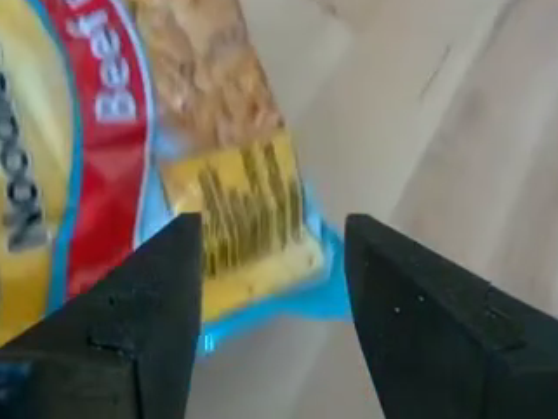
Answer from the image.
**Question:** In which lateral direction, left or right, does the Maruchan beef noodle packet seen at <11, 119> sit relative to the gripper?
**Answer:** Left

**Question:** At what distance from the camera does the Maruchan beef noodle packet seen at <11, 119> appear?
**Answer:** 114mm

